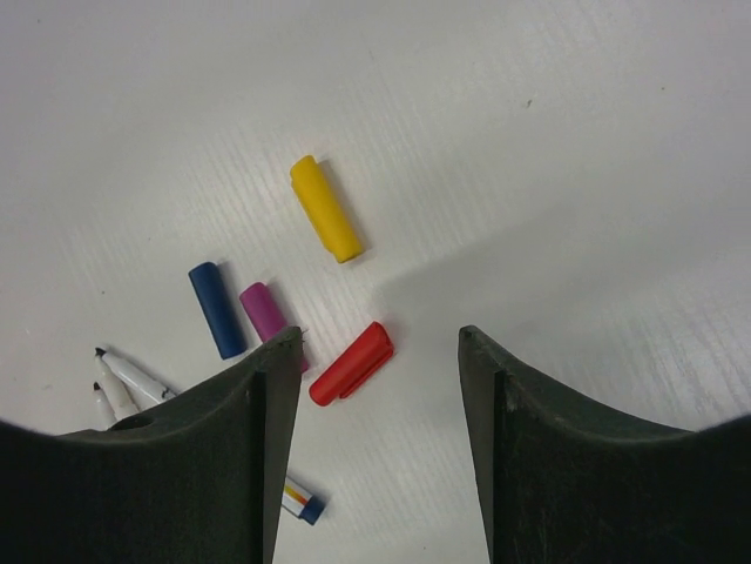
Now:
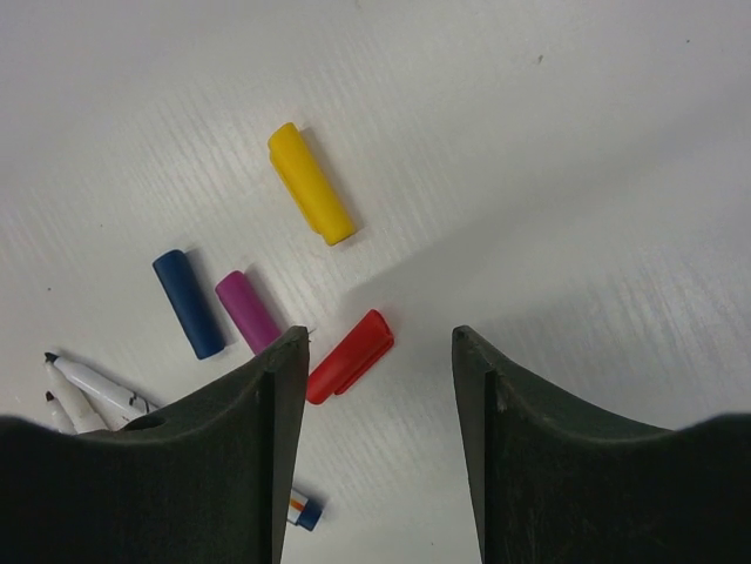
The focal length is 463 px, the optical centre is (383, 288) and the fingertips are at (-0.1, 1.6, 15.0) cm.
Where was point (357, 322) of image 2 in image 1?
[361, 332]
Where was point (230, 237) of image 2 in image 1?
[256, 253]
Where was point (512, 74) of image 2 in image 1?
[504, 116]
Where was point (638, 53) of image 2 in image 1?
[617, 98]
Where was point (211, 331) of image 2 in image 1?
[235, 335]
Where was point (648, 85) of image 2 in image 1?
[626, 126]
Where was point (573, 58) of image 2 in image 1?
[558, 102]
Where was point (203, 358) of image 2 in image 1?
[226, 358]
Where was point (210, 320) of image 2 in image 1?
[234, 324]
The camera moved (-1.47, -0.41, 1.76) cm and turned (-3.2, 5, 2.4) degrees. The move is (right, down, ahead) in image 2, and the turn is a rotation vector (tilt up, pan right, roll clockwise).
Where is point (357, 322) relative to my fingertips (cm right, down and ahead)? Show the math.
Match in image 1: (361, 332)
Lens distortion: small
Corrected for the turn = (361, 332) rotated by (3.2, -5, -2.4) degrees = (322, 308)
Shift in x = 322 - 357 = -35 px
Pixels from centre = 322 - 383 = -61 px
Depth = (focal length × move right - pixels from centre × move ahead) / shift = (463 × (-1.47) - (-61) × 1.76) / (-35) = (-680.61 - (-107.36)) / (-35) = -573.25 / (-35) = 16.4 cm
Right of the camera = (x - centre x) × depth / focal length = (357 - 383) × 16.4 / 463 = -0.9 cm
Down from the camera = (y - centre y) × depth / focal length = (322 - 288) × 16.4 / 463 = 1.2 cm
Offset = (right, down, depth) - fingertips = (-0.9, 1.2, 16.4) - (-0.1, 1.6, 15.0) = (-0.8, -0.4, 1.4) cm
Would closing now pinch that exact spot? maybe
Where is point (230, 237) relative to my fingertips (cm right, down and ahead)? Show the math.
Match in image 1: (256, 253)
Lens distortion: small
Corrected for the turn = (256, 253) rotated by (3.2, -5, -2.4) degrees = (209, 232)
Shift in x = 209 - 230 = -21 px
Pixels from centre = 209 - 383 = -174 px
Depth = (focal length × move right - pixels from centre × move ahead) / shift = (463 × (-1.47) - (-174) × 1.76) / (-21) = (-680.61 - (-306.24)) / (-21) = -374.37 / (-21) = 17.8 cm
Right of the camera = (x - centre x) × depth / focal length = (230 - 383) × 17.8 / 463 = -5.9 cm
Down from the camera = (y - centre y) × depth / focal length = (237 - 288) × 17.8 / 463 = -2.0 cm
Offset = (right, down, depth) - fingertips = (-5.9, -2.0, 17.8) - (-0.1, 1.6, 15.0) = (-5.8, -3.6, 2.8) cm
Would closing now pinch that exact spot? no
